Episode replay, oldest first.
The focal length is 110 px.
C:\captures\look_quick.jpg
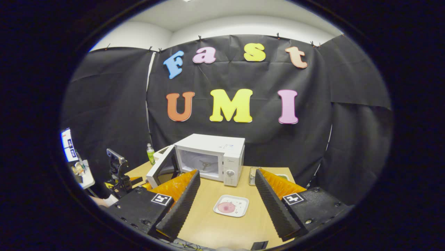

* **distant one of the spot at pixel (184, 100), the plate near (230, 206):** The spot at pixel (184, 100)
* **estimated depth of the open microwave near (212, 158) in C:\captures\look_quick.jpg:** 71 centimetres
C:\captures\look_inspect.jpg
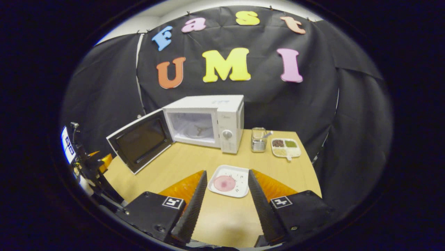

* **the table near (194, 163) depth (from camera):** 49 centimetres
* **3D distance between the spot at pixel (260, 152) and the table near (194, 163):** 34 centimetres
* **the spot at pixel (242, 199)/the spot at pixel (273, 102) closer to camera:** The spot at pixel (242, 199)
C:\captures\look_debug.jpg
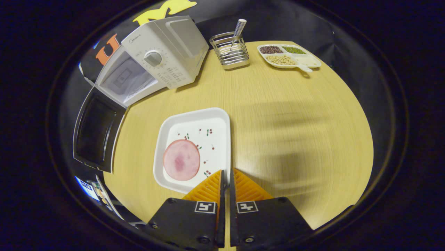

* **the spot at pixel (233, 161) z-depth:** 16 centimetres
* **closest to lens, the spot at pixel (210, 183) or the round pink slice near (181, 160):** The spot at pixel (210, 183)
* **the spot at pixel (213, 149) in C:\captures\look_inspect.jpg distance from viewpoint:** 59 centimetres
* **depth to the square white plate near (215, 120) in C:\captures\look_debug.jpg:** 19 centimetres
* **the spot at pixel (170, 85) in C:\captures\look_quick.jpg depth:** 103 centimetres
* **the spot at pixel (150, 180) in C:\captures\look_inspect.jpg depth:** 37 centimetres
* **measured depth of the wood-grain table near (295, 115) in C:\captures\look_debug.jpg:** 16 centimetres
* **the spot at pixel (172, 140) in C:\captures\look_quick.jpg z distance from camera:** 113 centimetres
